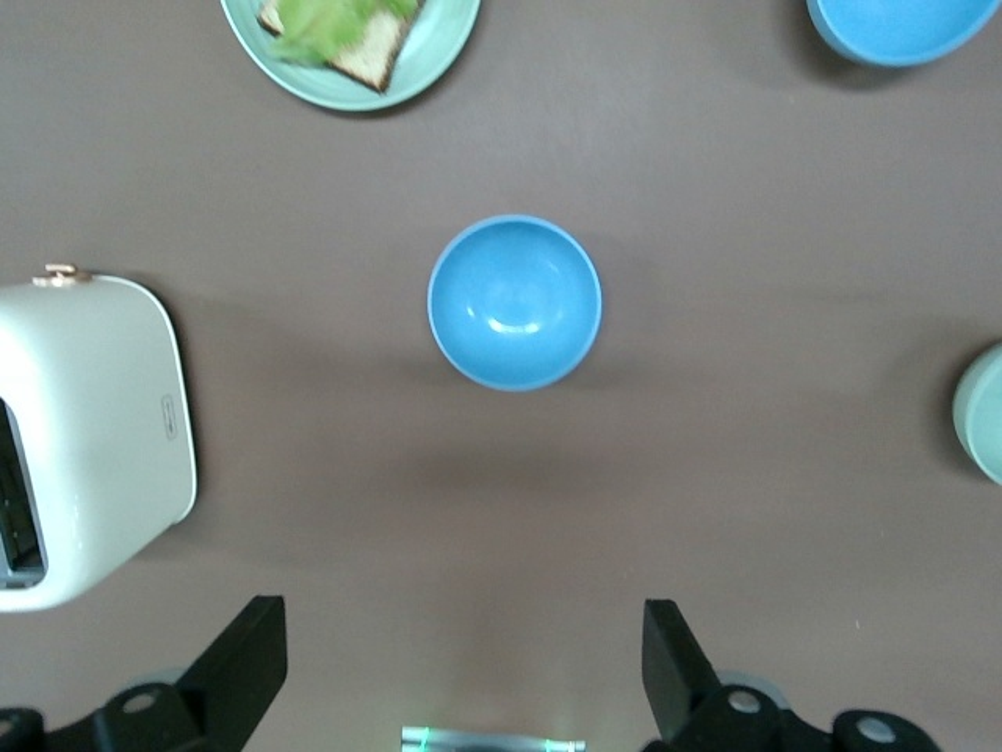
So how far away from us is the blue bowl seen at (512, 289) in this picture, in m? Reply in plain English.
Somewhere near 0.506 meters.

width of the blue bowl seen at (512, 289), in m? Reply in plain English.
0.134 meters or so.

